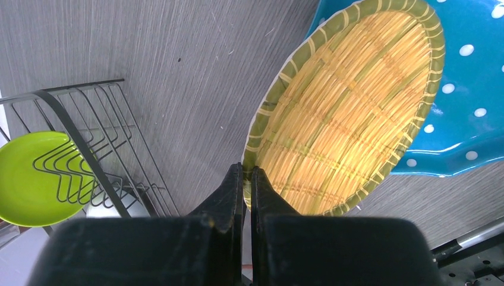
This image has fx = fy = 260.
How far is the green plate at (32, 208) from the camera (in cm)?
40.9
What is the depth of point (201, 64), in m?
0.293
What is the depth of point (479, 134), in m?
0.214
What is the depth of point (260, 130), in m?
0.128
